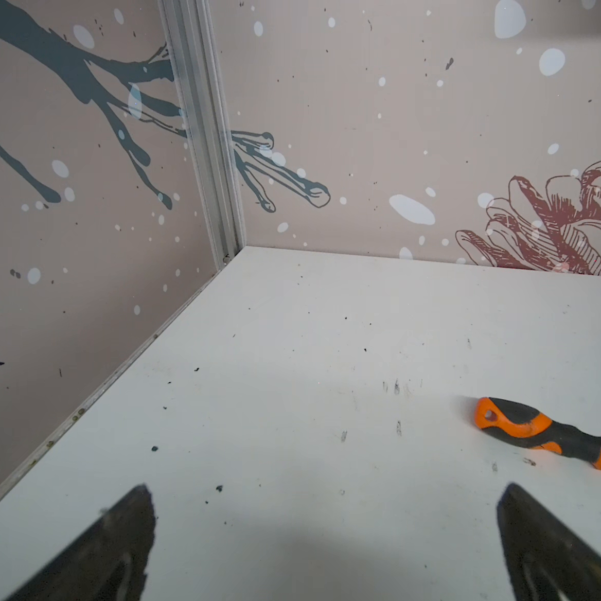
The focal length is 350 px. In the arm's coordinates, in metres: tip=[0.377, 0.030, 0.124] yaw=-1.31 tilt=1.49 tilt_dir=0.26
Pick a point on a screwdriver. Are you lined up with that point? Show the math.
Screwdriver: pixel (542, 431)
Going straight down, the gripper lands: below the picture
Gap right in the picture ≈ 0.139 m
Gap up in the picture ≈ 0.092 m
Picture right, in the arm's axes = (cos(yaw), sin(yaw)) = (cos(-1.31), sin(-1.31)) = (0.258, -0.966)
Picture up, in the arm's axes = (-sin(yaw), cos(yaw)) = (0.966, 0.258)
Move = gap right × picture right + gap up × picture up = 0.139 × (0.258, -0.966) + 0.092 × (0.966, 0.258) = (0.125, -0.111) m
Target = tip + move = (0.377, 0.030) + (0.125, -0.111) = (0.502, -0.081) m
Distance to move = √(0.125² + (-0.111)²) = 0.167 m
Lined up (within 0.02 m)? 0.167 ≥ 0.02, so no
